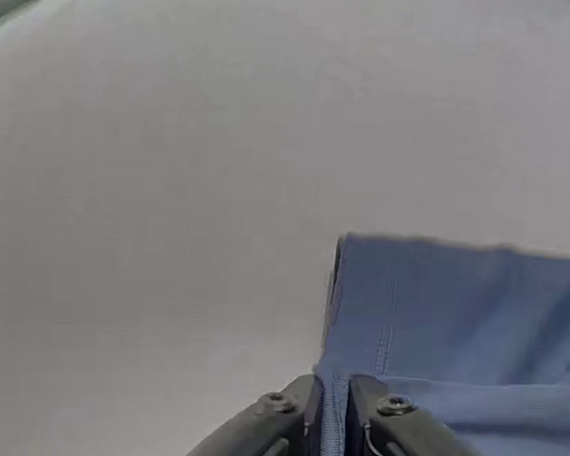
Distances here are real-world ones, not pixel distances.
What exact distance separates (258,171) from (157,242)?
0.250 feet

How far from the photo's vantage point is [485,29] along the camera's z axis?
1.407ft

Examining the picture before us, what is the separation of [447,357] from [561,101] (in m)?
0.329

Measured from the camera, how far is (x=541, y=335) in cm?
15.1

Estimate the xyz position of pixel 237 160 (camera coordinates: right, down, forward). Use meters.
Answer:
(-0.031, -0.043, 0.250)

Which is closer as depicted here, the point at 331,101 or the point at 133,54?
the point at 331,101

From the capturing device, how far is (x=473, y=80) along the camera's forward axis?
0.332 metres

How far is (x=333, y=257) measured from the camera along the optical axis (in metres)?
0.199

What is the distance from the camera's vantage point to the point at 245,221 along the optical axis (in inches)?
8.54

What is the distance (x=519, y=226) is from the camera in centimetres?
21.3

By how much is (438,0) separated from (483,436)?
1.902 ft

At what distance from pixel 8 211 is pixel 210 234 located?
14.1 centimetres

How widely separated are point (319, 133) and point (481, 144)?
12.2cm

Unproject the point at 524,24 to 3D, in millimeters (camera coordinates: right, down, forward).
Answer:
(350, -309, 469)

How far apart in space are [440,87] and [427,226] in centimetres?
17.2

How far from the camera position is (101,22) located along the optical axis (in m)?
0.417

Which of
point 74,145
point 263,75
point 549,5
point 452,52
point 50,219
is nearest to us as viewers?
point 50,219

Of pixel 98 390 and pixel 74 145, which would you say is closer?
pixel 98 390

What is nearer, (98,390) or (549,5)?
(98,390)

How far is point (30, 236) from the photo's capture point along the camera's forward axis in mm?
208

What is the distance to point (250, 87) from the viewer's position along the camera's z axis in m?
0.308

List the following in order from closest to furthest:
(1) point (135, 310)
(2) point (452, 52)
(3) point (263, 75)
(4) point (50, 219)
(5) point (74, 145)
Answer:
(1) point (135, 310)
(4) point (50, 219)
(5) point (74, 145)
(3) point (263, 75)
(2) point (452, 52)

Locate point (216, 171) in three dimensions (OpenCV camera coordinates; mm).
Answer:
(-43, -35, 244)
